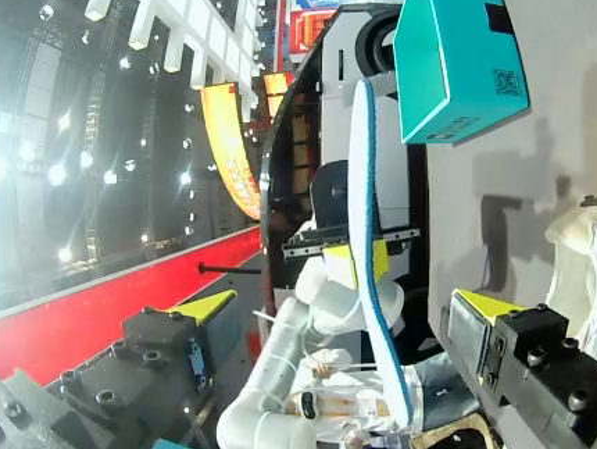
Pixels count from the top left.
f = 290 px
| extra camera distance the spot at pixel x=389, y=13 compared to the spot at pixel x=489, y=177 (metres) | 1.88 |
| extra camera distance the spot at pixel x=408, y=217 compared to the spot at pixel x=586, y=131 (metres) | 2.44 |
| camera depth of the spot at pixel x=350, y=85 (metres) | 2.54 |
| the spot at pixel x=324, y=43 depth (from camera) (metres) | 2.53 |
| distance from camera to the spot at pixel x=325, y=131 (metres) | 2.61 |
